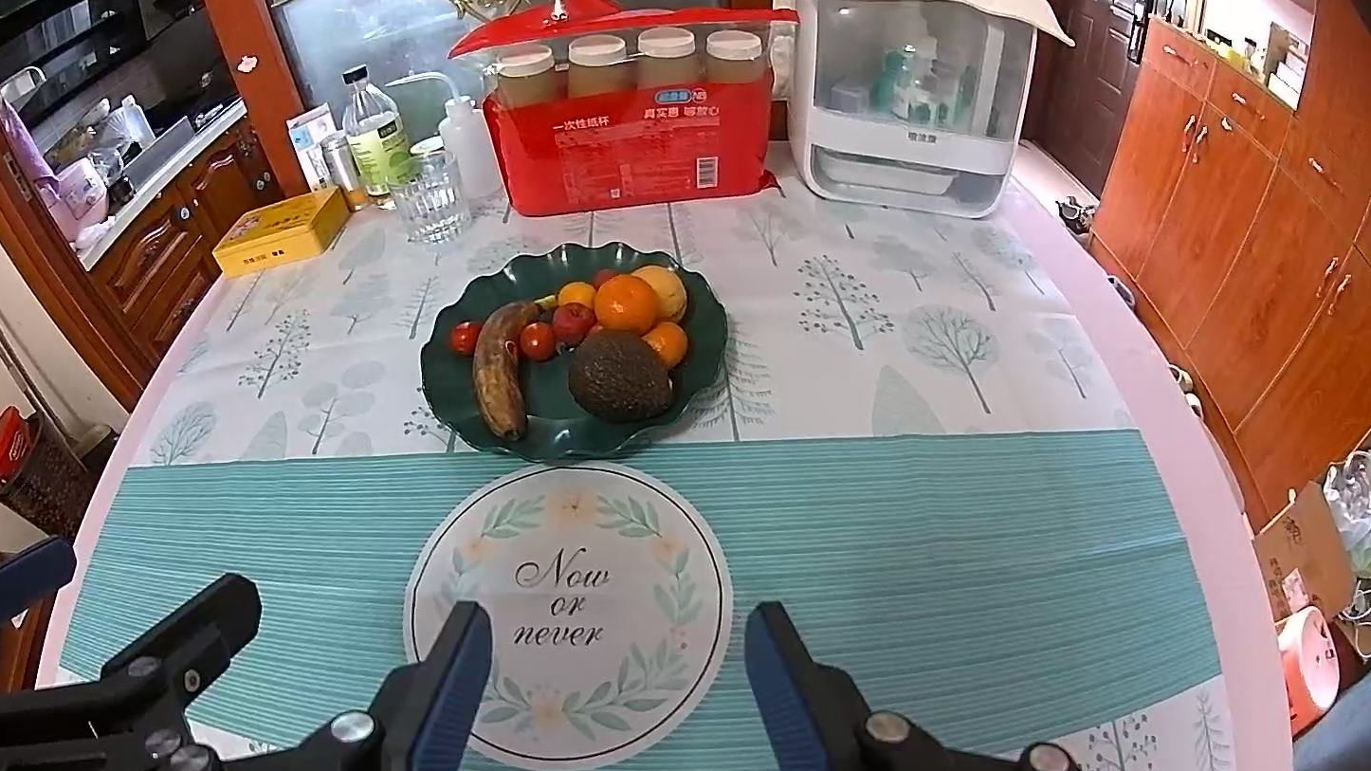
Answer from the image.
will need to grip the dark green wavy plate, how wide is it ~242 millimeters.
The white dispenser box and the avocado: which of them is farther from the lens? The white dispenser box.
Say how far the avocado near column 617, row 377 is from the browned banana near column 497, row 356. ~104 millimeters.
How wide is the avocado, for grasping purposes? ~68 millimeters.
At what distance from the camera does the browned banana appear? ~421 millimeters.
